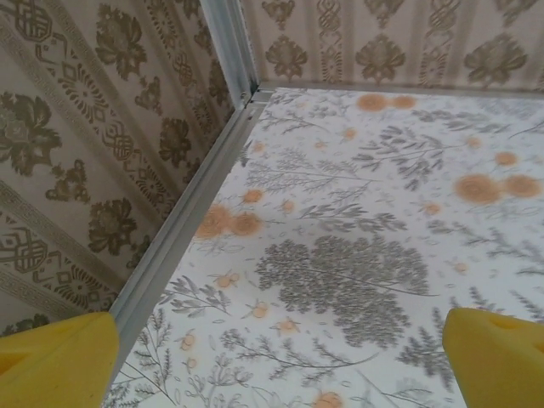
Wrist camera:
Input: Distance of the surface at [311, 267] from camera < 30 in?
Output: yes
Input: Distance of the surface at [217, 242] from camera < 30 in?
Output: yes
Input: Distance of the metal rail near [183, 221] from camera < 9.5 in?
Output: no
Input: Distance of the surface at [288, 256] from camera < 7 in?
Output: no
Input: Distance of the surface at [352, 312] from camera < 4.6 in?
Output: no
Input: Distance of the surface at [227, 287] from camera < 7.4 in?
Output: no
